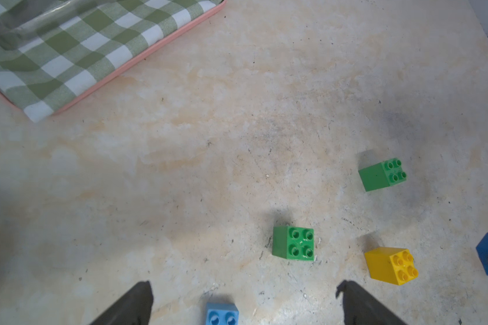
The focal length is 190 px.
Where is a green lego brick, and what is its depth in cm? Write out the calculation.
Position in the image: (293, 239)
Endpoints: (273, 242), (313, 244)
Span in pixels = √((313 − 273)² + (244 − 242)²) = 40 px
True span ≈ 4.4 cm
Depth = focal length × true span / span in pixels = 190 × 4.4 / 40 = 20.9 cm
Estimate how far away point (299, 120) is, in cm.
28.5
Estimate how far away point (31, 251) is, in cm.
17.8
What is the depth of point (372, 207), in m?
0.28
